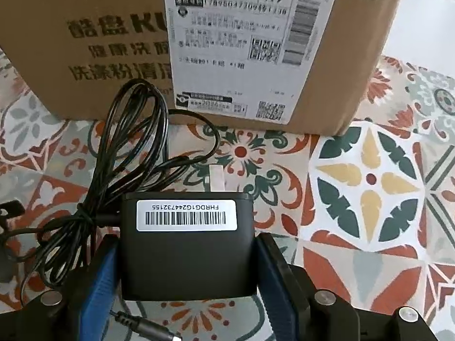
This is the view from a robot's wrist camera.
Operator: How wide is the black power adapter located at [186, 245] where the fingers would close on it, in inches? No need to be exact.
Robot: About 2 in
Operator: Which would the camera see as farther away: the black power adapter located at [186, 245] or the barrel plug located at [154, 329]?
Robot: The barrel plug
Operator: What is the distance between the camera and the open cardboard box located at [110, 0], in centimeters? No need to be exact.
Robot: About 13 cm
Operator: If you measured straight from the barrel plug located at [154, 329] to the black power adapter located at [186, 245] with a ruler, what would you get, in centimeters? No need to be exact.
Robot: About 6 cm
